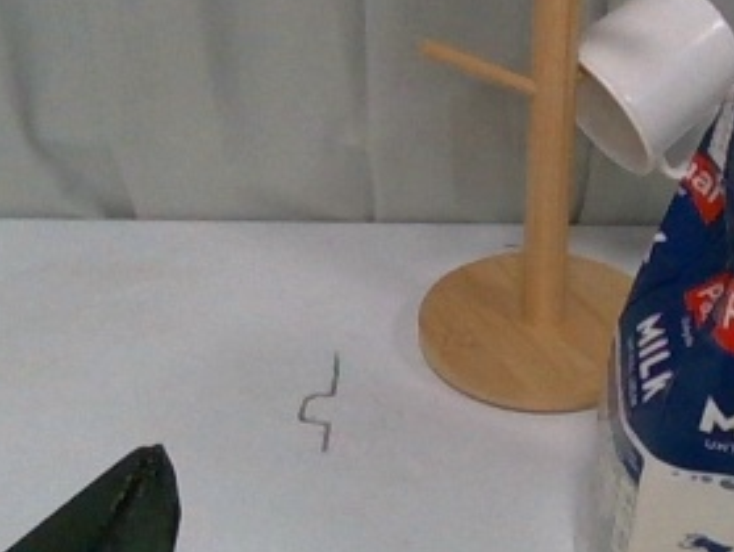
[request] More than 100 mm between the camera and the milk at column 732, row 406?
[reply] Yes.
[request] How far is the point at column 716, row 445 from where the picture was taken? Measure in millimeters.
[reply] From the viewpoint of this photo, the point at column 716, row 445 is 290 mm away.
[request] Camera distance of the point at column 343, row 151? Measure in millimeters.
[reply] The z-distance from the camera to the point at column 343, row 151 is 601 mm.
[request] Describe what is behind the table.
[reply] a pale grey curtain
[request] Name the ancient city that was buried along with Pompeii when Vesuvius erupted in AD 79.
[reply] Herculaneum
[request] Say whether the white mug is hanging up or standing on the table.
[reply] hanging up
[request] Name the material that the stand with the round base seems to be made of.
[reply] wood
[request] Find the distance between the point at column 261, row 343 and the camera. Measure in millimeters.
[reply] The range from the camera to the point at column 261, row 343 is 549 mm.
